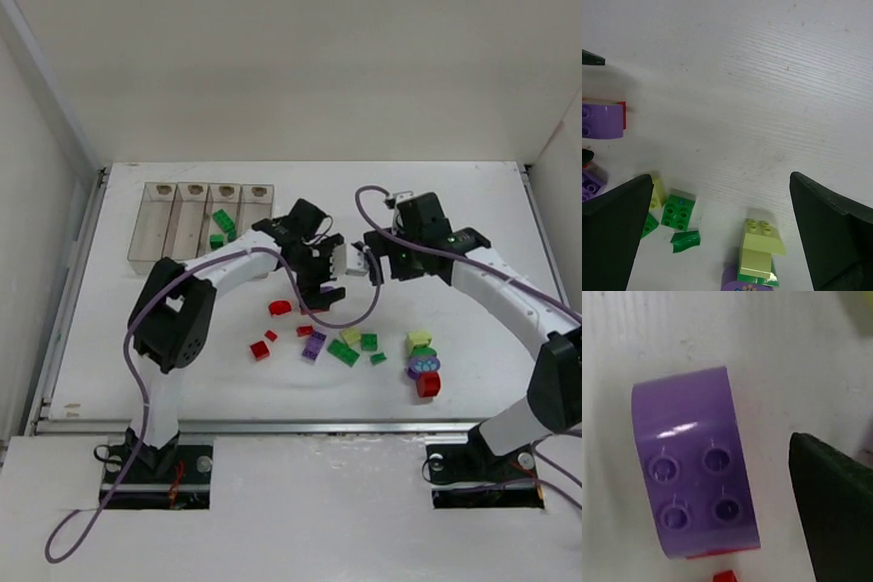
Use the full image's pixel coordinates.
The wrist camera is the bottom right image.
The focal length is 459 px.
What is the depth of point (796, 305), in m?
0.181
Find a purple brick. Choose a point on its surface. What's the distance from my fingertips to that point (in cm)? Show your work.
Where the fingertips would meet: pixel (656, 438), depth ≈ 14.9 cm
Purple brick: pixel (692, 464), depth ≈ 13.6 cm
Ahead = object depth − fingertip depth = 13.6 − 14.9 = -1.3 cm
Right of the fingertips ≈ 1.1 cm
Down from the fingertips ≈ 0.6 cm
Total distance = √(ahead² + right² + down²) = √((-1.3)² + 1.1² + 0.6²) = 1.8 cm
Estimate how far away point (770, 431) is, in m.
0.192
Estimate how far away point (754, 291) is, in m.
0.181
